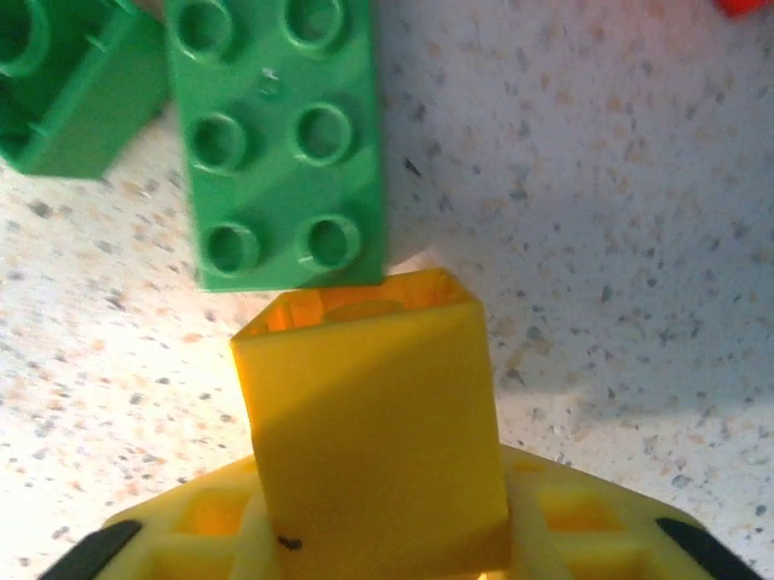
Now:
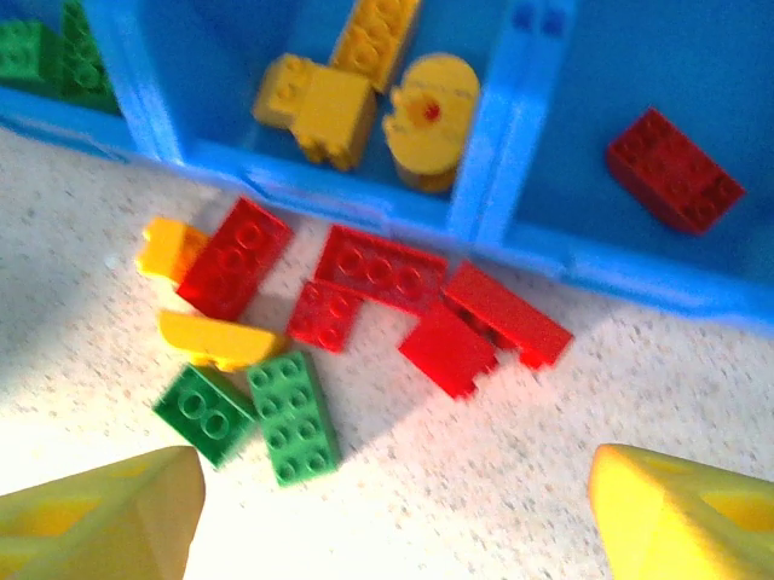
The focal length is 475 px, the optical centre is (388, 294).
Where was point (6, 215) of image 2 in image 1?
out of view
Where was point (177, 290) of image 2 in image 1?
out of view
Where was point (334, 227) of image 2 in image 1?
out of view
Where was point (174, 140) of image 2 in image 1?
out of view
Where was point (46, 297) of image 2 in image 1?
out of view
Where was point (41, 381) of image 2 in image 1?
out of view
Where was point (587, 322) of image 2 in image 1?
out of view
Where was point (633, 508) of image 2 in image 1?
on the gripper
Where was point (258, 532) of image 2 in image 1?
[159, 366]
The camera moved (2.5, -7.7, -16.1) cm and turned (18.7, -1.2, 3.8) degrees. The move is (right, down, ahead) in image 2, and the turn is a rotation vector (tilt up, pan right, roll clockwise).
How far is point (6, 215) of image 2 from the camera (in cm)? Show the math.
Same point in image 1: out of view, so can't triangulate
Estimated depth ≈ 29.2 cm
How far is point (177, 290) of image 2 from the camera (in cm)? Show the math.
Same point in image 1: out of view, so can't triangulate
Estimated depth ≈ 25.1 cm
